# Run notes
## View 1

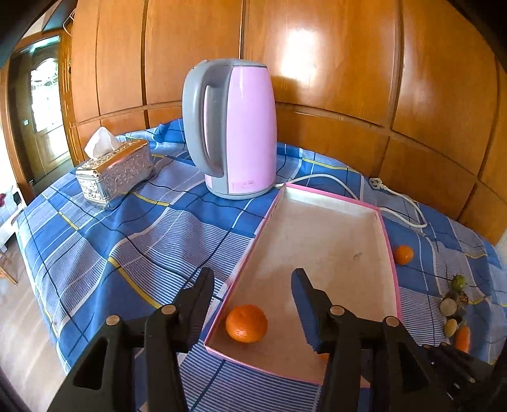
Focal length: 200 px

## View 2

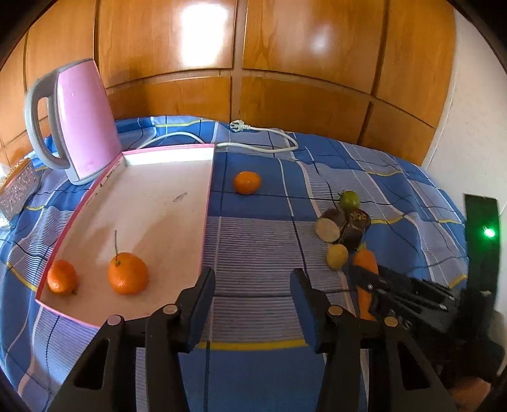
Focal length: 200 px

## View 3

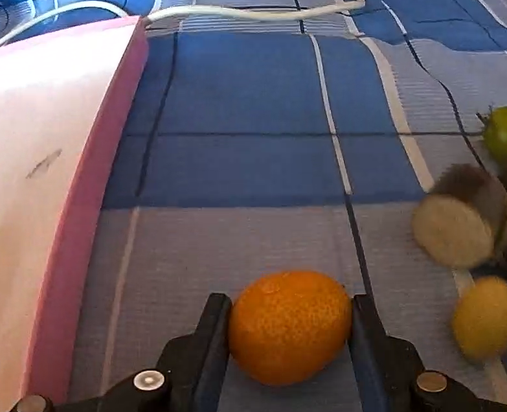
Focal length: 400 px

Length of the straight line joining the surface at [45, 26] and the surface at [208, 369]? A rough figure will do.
Straight line: 37 cm.
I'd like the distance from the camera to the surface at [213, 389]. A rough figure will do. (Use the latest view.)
Roughly 9 cm.
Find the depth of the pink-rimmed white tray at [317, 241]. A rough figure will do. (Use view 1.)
Maybe 27 cm.
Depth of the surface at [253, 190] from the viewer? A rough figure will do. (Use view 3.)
Maybe 18 cm.
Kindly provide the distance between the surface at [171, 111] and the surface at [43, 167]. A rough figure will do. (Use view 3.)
Around 8 cm, point to point.
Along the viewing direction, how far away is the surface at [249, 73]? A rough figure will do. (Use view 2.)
Its depth is about 36 cm.
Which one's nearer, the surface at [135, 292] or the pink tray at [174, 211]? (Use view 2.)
The surface at [135, 292] is the nearer one.
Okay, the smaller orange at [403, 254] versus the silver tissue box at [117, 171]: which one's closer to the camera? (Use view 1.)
The smaller orange is closest.
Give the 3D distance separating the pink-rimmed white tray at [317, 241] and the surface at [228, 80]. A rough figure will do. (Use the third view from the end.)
Looks like 27 cm.
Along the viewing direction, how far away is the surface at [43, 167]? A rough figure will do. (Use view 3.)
Looks like 18 cm.
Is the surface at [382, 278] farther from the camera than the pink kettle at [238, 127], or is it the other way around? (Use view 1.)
the pink kettle at [238, 127]
